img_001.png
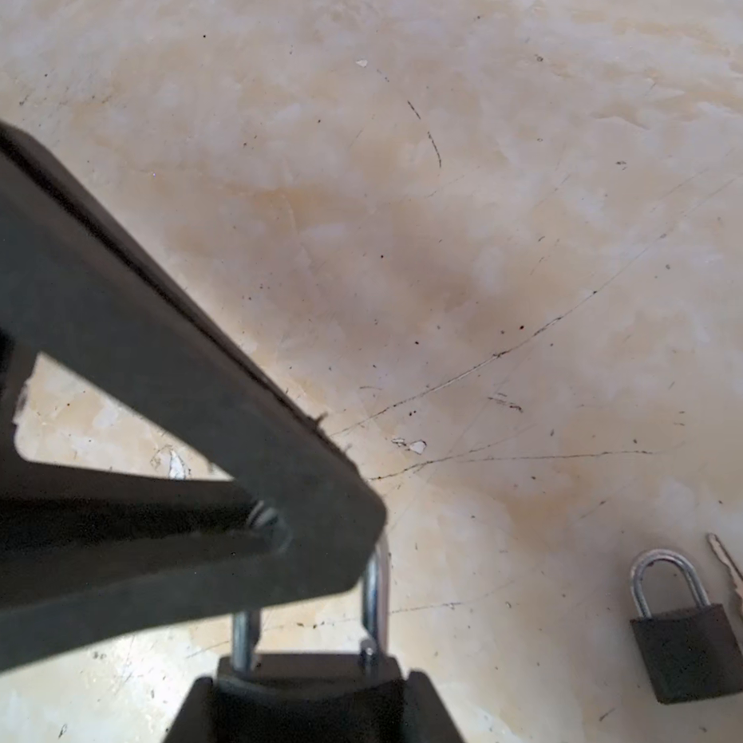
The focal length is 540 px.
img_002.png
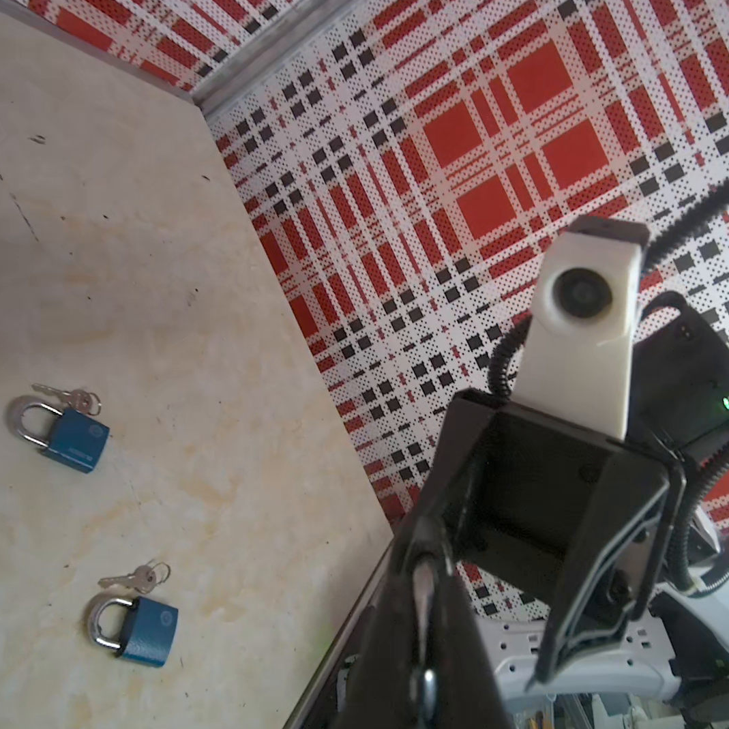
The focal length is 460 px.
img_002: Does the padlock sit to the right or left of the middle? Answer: left
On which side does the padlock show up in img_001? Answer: right
